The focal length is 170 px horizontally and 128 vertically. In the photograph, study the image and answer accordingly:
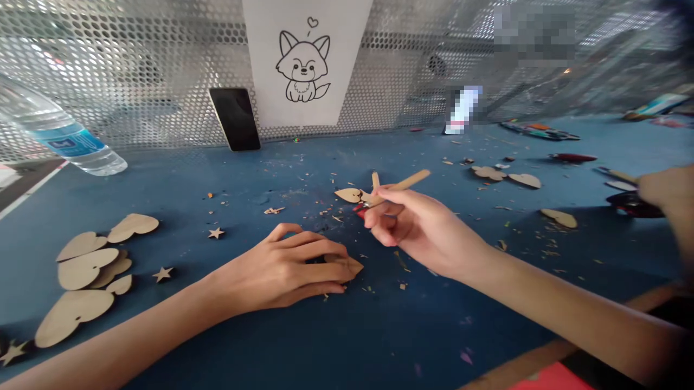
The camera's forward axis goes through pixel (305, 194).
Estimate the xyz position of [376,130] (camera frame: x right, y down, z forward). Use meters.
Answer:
(0.228, -0.271, 0.553)

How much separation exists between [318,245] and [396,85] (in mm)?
557

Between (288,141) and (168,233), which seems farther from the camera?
(288,141)

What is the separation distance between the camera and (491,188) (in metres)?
0.363

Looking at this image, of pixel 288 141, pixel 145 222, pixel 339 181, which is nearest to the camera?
pixel 145 222

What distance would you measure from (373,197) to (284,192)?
17.4cm

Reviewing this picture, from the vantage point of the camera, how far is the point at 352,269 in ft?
0.677

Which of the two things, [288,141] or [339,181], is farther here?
[288,141]

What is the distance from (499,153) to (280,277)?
715 millimetres

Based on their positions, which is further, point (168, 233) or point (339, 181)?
point (339, 181)

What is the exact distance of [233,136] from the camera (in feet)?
1.307

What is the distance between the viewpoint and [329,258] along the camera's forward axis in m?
0.218

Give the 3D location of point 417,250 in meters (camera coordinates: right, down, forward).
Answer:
(0.125, 0.084, 0.193)

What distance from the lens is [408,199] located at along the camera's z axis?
6.80 inches

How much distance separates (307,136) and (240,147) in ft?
0.647

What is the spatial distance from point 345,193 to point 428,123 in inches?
23.54

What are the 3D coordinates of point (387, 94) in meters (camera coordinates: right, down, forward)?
(0.219, -0.351, 0.456)

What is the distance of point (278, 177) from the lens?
1.188ft

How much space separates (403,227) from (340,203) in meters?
0.119

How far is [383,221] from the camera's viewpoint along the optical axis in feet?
0.670

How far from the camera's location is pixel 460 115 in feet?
1.744

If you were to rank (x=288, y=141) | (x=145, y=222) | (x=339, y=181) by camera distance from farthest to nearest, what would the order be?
(x=288, y=141), (x=339, y=181), (x=145, y=222)

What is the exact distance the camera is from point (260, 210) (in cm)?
29.0
